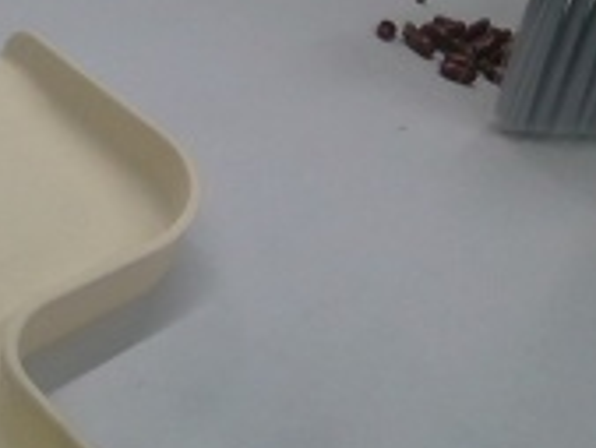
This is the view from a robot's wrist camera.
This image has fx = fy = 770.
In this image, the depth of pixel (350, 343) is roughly 7.3 inches.
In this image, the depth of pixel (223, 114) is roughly 9.8 inches.
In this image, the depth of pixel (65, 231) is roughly 7.3 inches.
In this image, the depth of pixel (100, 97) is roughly 8.1 inches.
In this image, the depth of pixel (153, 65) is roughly 10.3 inches.
